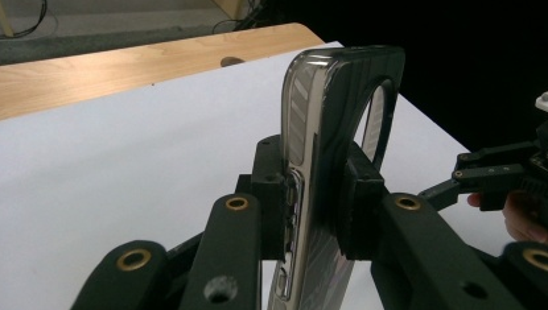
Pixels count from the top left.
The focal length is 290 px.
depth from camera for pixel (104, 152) 281 mm
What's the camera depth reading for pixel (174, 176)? 289 mm
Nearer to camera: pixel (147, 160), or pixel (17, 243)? Pixel (17, 243)
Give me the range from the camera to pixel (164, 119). 329 mm
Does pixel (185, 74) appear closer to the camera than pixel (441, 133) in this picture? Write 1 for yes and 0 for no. 1
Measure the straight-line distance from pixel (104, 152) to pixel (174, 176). 71 mm
